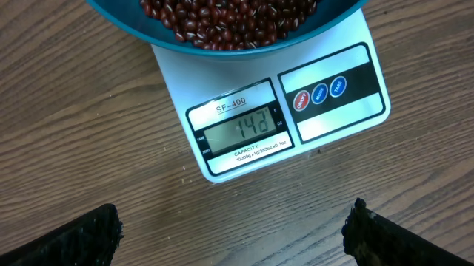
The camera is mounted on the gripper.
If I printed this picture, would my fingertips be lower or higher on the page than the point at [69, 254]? Higher.
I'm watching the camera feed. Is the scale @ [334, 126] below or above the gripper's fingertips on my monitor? Above.
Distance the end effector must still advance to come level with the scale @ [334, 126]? 9.5cm.
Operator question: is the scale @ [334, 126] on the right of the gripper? Yes.
